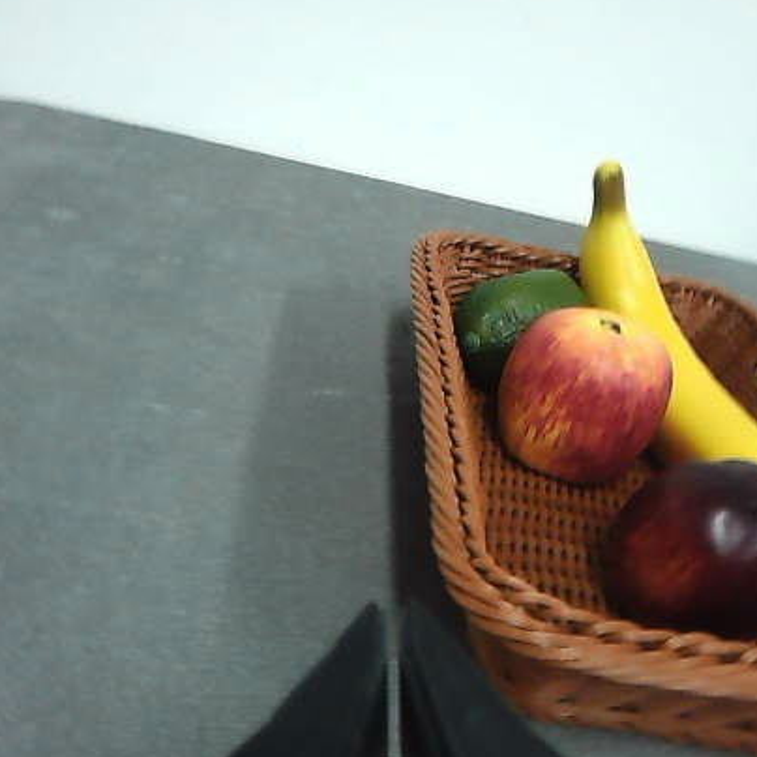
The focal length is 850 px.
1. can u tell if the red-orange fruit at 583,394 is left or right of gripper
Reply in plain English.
The red-orange fruit at 583,394 lies to the gripper's right.
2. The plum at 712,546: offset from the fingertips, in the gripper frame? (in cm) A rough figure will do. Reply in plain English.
Measured from the fingertips in gripper coordinates, the plum at 712,546 lies 10 centimeters right, 6 centimeters down and 13 centimeters forward.
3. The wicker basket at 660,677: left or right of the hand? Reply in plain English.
In this image, the wicker basket at 660,677 sits on the gripper's right.
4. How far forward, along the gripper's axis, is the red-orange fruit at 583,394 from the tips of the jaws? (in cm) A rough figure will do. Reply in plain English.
Along the gripper's pointing direction, the red-orange fruit at 583,394 lies ahead of the fingertips by 21 centimeters.
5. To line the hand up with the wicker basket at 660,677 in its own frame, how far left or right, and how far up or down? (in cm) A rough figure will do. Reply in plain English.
To line the gripper up with the wicker basket at 660,677 in its own frame, it should move 7 centimeters right and 7 centimeters down.
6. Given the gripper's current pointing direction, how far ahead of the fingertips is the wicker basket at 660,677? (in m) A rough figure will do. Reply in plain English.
Counting only the direction the gripper points, the wicker basket at 660,677 is ahead of the jaw tips by 0.08 meters.
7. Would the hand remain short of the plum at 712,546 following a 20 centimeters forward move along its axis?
No
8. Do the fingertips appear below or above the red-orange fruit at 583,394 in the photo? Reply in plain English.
In the photo, the fingertips are below the red-orange fruit at 583,394.
